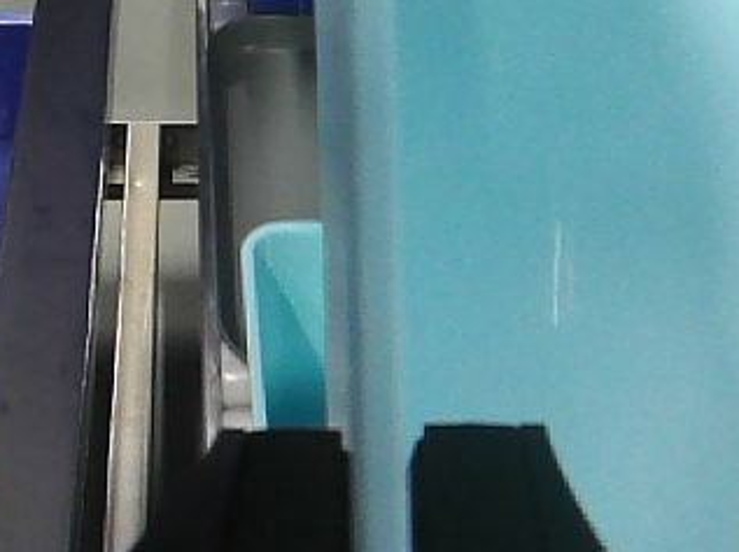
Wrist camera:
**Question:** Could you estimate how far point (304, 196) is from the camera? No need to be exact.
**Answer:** 58 centimeters

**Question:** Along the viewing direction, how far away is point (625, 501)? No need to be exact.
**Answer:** 21 centimeters

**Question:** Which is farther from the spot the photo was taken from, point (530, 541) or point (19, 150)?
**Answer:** Point (19, 150)

